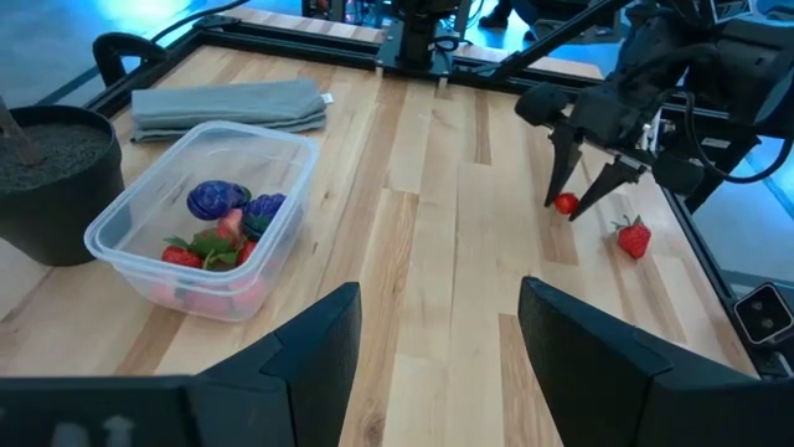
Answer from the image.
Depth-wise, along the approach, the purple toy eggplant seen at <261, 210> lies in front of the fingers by 24cm.
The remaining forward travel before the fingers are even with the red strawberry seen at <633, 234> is 31cm.
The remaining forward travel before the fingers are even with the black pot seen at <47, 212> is 19cm.
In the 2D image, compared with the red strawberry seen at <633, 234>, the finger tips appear lower.
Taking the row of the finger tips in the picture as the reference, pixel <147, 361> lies below it.
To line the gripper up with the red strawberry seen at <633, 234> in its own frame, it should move 24cm to the right and 10cm down.
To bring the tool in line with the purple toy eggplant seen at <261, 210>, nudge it left.
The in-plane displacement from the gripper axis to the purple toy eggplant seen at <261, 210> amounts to 14cm to the left and 5cm down.
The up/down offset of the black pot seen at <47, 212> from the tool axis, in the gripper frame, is 4cm down.
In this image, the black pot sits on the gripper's left.
